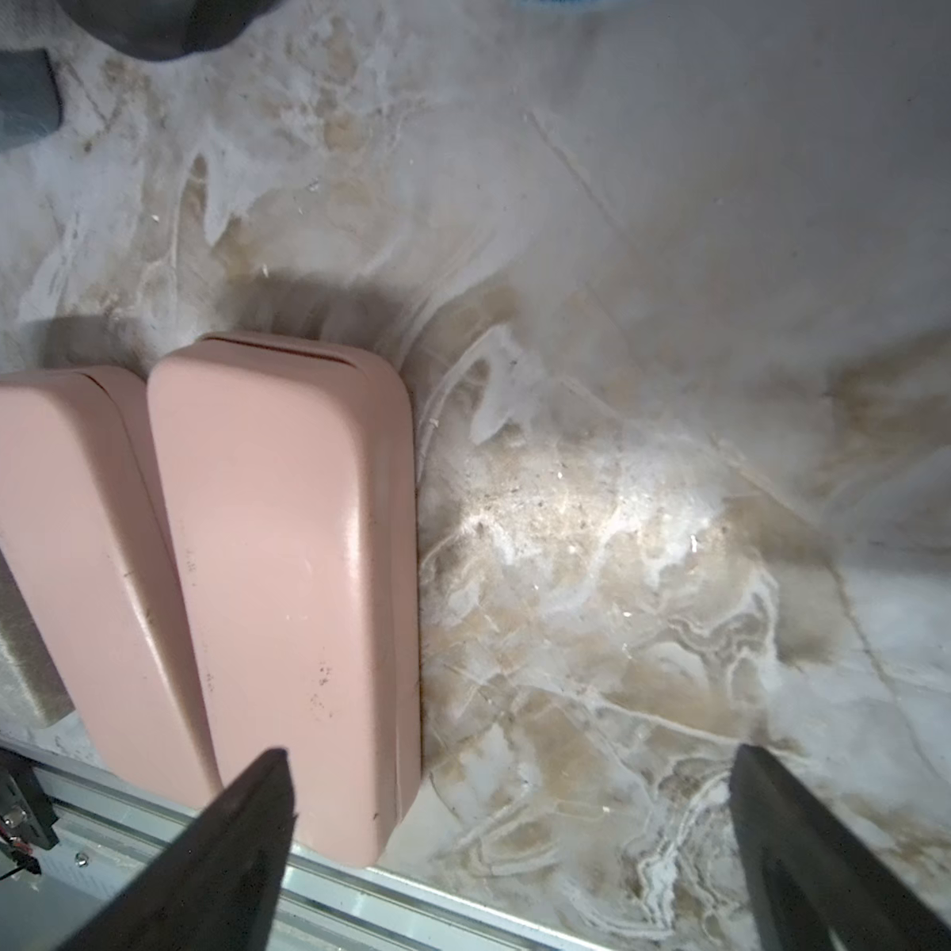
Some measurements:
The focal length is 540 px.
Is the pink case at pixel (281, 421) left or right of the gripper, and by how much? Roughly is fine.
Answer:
left 6 centimeters
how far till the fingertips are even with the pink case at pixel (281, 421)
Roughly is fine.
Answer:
5 centimeters
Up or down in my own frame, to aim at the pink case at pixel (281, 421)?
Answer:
up
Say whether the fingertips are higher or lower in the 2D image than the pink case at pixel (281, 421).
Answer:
lower
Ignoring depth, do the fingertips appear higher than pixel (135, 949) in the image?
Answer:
yes
